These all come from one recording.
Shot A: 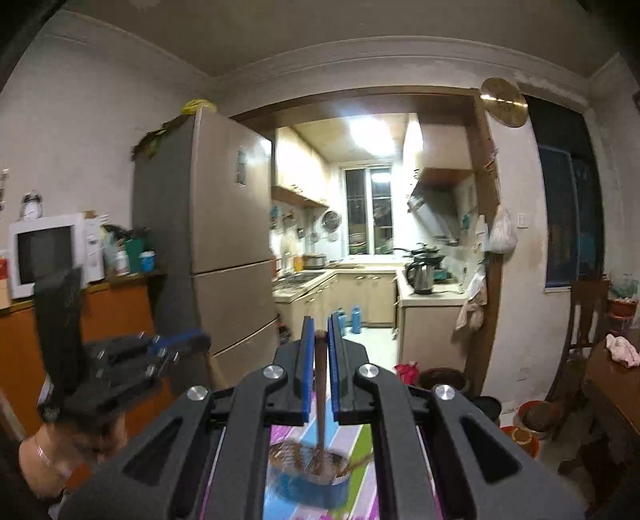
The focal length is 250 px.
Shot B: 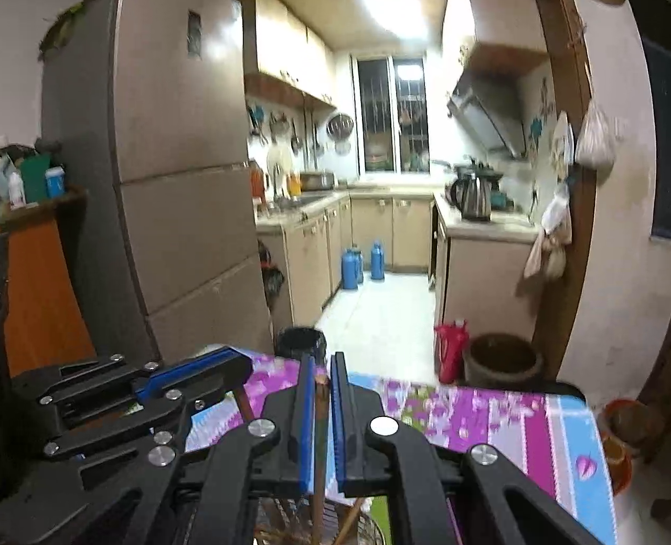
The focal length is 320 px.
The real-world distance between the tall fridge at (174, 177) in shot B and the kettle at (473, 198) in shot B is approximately 1.30 m.
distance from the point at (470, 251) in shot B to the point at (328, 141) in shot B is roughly 2.30 m
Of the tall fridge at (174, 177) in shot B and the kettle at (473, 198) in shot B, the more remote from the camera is the kettle.
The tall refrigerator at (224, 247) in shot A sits 1.00 m from the camera.
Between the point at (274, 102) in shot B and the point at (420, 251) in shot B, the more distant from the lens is the point at (420, 251) in shot B.
